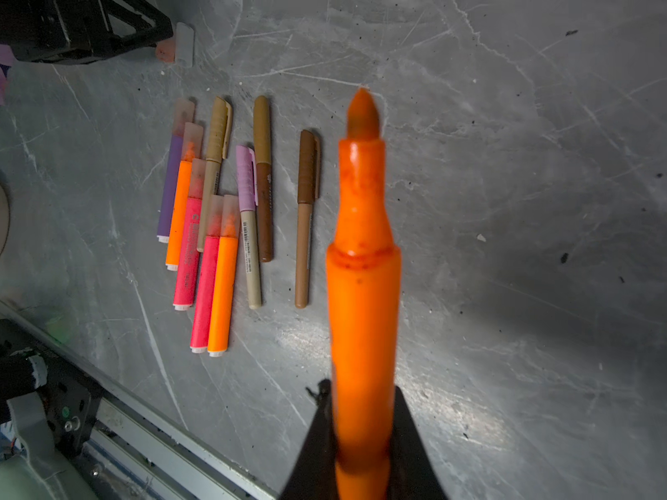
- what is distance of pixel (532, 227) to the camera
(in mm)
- 177 mm
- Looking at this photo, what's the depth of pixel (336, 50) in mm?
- 239 mm
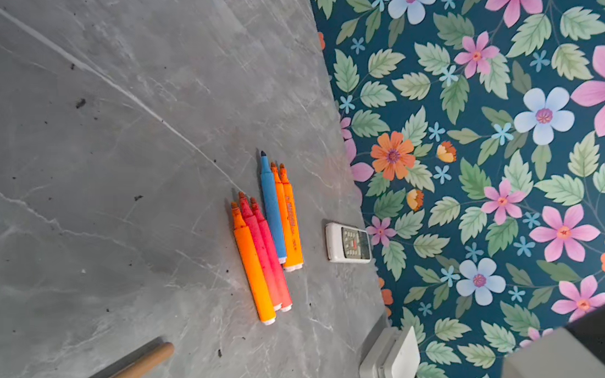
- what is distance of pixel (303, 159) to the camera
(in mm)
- 538 mm
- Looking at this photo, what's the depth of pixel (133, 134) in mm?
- 321 mm
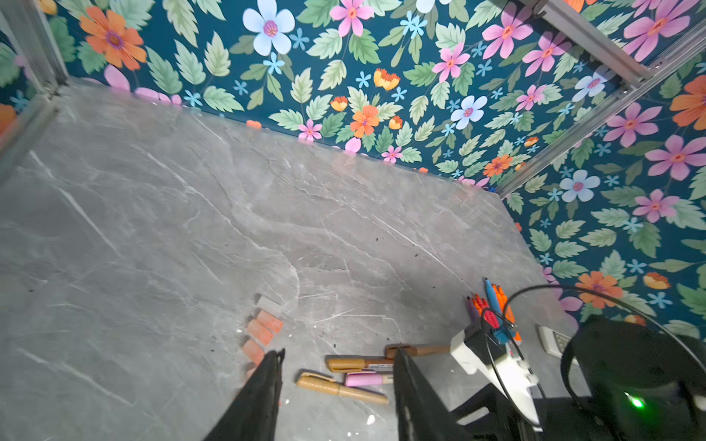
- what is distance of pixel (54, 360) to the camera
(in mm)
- 252 mm
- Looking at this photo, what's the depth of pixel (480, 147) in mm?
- 734 mm
